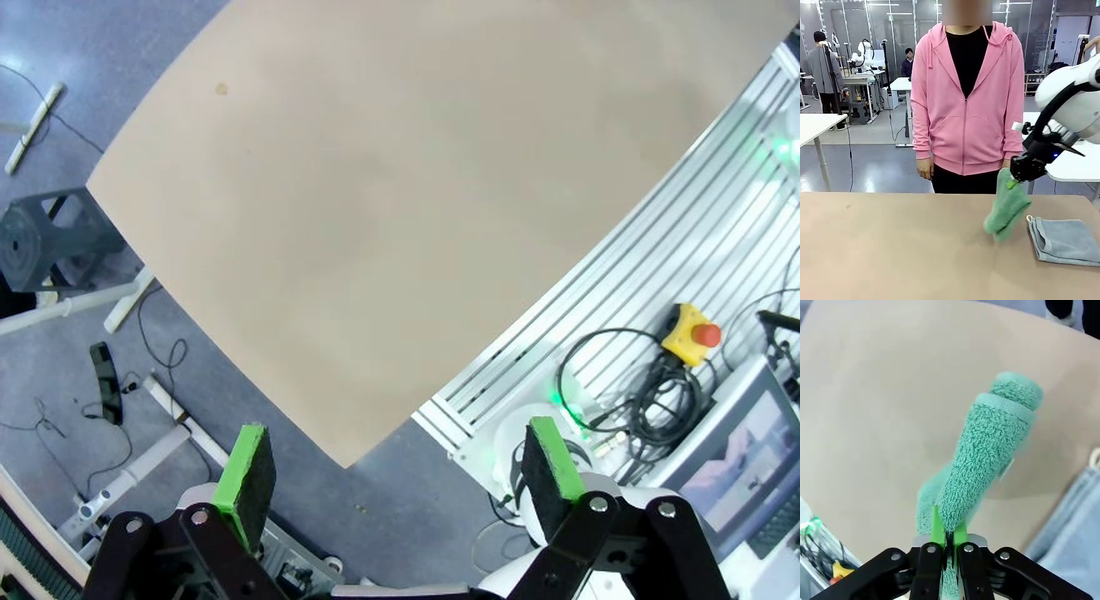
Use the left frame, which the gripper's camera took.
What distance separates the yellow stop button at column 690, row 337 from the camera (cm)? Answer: around 61.4 centimeters
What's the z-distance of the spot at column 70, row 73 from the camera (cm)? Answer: around 140.5 centimeters
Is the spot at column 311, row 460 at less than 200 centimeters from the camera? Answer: yep
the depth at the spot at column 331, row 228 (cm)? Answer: around 55.8 centimeters
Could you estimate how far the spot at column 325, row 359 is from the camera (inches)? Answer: around 23.1 inches
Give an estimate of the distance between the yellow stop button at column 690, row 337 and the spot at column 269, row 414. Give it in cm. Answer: around 139.5 centimeters
